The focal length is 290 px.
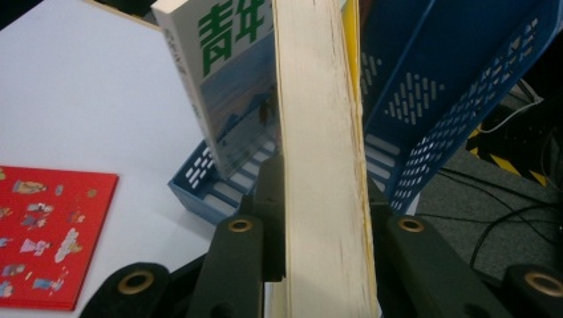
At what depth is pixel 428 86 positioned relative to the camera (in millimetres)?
361

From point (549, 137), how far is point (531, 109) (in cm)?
16.3

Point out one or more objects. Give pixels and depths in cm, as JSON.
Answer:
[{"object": "blue file rack", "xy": [450, 85], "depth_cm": 34.5}, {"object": "white-spined book", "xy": [219, 65], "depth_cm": 26.8}]

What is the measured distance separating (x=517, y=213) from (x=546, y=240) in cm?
12.5

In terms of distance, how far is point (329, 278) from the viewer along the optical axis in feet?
0.215

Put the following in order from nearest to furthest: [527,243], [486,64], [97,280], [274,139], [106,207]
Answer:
1. [486,64]
2. [97,280]
3. [106,207]
4. [274,139]
5. [527,243]

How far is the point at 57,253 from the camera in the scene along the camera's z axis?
0.356m

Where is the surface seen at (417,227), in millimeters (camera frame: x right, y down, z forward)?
(34, 17, 73)

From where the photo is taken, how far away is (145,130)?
17.93 inches

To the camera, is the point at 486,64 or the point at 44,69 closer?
the point at 486,64

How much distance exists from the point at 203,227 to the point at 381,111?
0.307 m

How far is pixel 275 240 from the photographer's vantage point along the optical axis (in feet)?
0.252

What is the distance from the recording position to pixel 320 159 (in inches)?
2.93

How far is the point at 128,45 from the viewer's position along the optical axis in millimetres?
537

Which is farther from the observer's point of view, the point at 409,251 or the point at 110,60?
the point at 110,60

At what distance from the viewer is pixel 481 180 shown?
1.185 m

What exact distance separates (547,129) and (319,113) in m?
1.541

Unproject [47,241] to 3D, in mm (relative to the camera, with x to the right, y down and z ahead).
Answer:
(-296, 105, 362)
